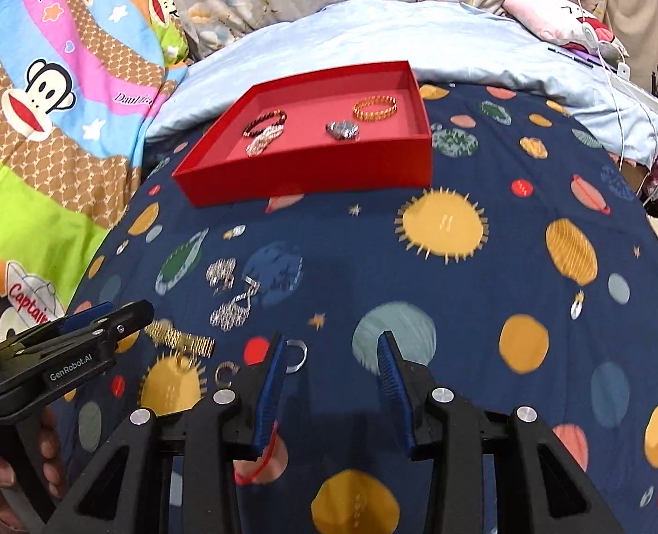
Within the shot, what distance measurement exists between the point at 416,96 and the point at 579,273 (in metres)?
0.24

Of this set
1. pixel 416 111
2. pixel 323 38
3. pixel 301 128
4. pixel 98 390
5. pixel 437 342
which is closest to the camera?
pixel 437 342

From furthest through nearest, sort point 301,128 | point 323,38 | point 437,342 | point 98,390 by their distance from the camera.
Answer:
point 323,38
point 301,128
point 98,390
point 437,342

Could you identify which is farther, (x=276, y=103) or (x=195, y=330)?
(x=276, y=103)

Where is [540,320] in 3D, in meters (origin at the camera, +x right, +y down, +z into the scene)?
(0.130, 0.032, 0.141)

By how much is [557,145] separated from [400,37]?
0.46 metres

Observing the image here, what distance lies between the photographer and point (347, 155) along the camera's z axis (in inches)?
8.14

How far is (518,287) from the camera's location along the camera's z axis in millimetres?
157

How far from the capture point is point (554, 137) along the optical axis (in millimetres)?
238

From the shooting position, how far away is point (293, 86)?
371mm

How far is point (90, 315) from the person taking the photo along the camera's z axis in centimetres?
17.0

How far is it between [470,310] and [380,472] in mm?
107

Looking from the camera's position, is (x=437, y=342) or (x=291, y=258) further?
(x=291, y=258)

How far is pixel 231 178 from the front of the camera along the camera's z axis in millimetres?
242

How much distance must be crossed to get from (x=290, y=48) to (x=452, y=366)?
2.425 feet

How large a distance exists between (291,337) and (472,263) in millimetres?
128

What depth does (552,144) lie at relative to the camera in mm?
230

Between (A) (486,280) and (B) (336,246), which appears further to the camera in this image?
(B) (336,246)

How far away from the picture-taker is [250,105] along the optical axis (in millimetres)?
373

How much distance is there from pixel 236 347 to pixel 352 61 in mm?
457

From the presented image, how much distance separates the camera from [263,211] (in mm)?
250

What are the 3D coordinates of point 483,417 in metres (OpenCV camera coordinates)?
(0.045, 0.044, 0.068)

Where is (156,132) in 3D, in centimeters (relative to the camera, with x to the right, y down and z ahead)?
(-33.1, -25.9, 43.7)
